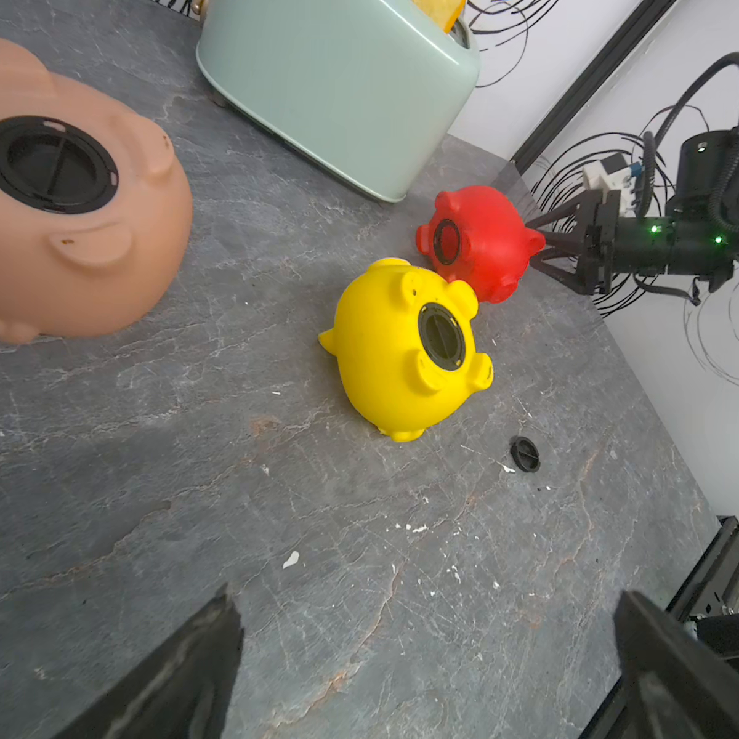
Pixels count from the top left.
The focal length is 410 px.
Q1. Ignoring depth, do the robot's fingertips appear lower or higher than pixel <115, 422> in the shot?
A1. lower

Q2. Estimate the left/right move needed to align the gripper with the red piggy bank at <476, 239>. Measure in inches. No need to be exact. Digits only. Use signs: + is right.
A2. +2

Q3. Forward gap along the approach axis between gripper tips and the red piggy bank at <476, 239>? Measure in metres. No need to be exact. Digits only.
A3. 0.38

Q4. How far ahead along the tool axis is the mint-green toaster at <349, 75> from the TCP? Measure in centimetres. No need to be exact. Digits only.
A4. 37

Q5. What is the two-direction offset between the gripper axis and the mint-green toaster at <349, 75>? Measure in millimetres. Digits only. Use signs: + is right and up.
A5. (-66, +142)

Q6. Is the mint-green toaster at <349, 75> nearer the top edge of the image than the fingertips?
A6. yes

